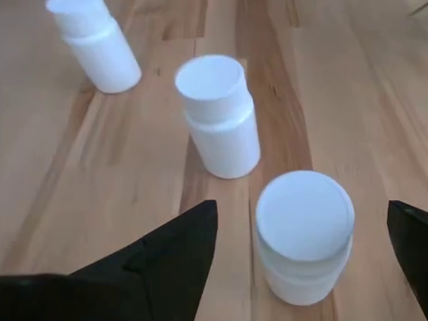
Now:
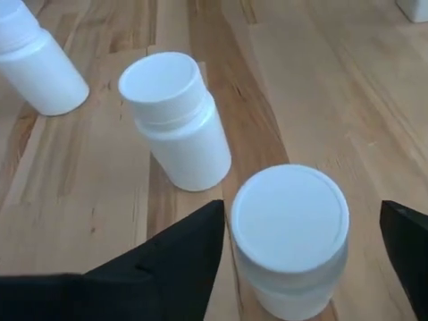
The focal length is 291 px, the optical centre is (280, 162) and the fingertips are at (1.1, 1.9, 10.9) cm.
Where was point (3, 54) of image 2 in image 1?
[76, 38]
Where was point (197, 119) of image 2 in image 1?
[236, 117]
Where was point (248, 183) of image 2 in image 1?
[273, 183]
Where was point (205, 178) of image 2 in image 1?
[235, 168]
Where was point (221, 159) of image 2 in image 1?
[251, 154]
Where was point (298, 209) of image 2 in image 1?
[312, 209]
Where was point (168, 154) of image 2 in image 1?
[207, 144]
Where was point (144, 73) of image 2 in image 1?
[197, 73]
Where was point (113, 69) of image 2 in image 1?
[163, 56]
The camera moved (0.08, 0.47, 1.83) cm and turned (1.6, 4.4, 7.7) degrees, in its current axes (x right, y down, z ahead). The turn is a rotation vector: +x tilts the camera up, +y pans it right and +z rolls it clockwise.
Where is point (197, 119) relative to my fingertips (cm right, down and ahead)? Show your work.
In image 1: (236, 117)
Lens distortion: small
Without the rotation = (236, 117) rotated by (-1.6, -4.4, -7.7) degrees = (208, 133)
Disparity in y = 133 - 119 = 14 px
Pixels from centre = 133 - 162 = -29 px
Depth = (focal length · move down - pixels from centre · move ahead) / disparity = (291 · 0.47 - (-29) · 1.83) / 14 = (136.77 - (-53.07)) / 14 = 189.84 / 14 = 13.6 cm
Right of the camera = (x - centre x) · depth / focal length = (197 - 280) · 13.6 / 291 = -3.9 cm
Down from the camera = (y - centre y) · depth / focal length = (119 - 162) · 13.6 / 291 = -2.0 cm
Offset = (right, down, depth) - fingertips = (-3.9, -2.0, 13.6) - (1.1, 1.9, 10.9) = (-5.0, -3.9, 2.7) cm
Between the fingers? no
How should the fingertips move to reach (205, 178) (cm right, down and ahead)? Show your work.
In image 1: (235, 168)
Lens distortion: small
Without the rotation = (235, 168) rotated by (-1.6, -4.4, -7.7) degrees = (214, 184)
Disparity in x = 214 - 205 = 9 px, too small to triangulate
Depth by eye ≈ 16.7 cm
Right of the camera = (x - centre x) · depth / focal length = (205 - 280) · 16.7 / 291 = -4.3 cm
Down from the camera = (y - centre y) · depth / focal length = (178 - 162) · 16.7 / 291 = 0.9 cm
Offset = (right, down, depth) - fingertips = (-4.3, 0.9, 16.7) - (1.1, 1.9, 10.9) = (-5.4, -1.0, 5.8) cm
Between the fingers? no
